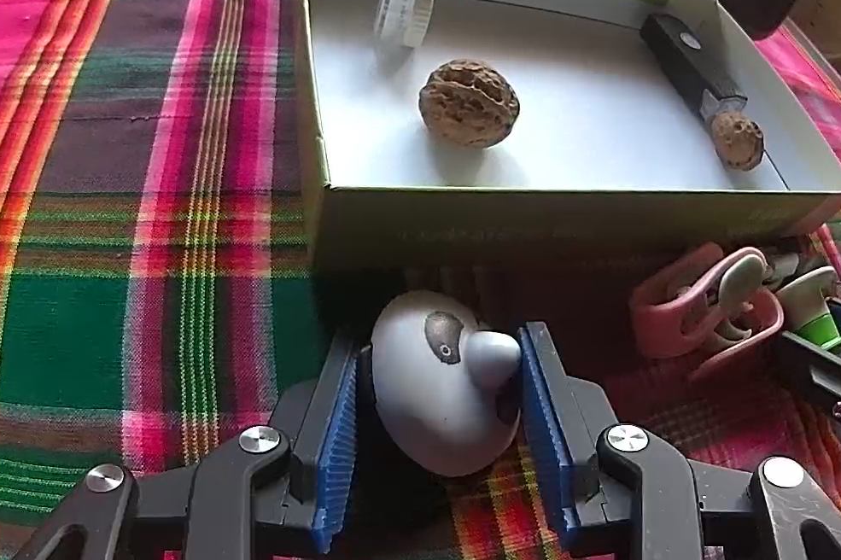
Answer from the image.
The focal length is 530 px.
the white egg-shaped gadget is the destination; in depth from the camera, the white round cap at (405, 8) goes closer
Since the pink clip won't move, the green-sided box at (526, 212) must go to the right in the image to meet it.
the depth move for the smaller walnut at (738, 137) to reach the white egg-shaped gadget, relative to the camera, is closer
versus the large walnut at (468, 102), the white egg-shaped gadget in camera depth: closer
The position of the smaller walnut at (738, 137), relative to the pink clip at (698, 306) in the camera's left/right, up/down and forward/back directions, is 0.06 m to the right, 0.06 m up and 0.07 m forward.
